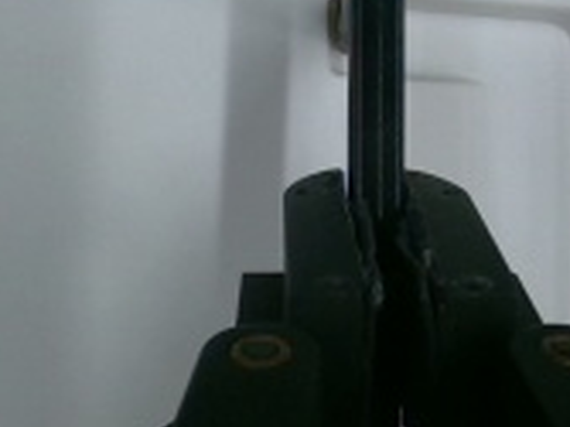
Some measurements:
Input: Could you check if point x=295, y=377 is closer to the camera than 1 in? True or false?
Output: False.
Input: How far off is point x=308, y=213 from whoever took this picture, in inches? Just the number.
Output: 3.9
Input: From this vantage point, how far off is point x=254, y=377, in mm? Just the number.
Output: 69
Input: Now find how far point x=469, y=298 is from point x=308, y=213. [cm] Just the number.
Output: 2.8
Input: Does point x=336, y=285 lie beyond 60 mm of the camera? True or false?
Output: True.
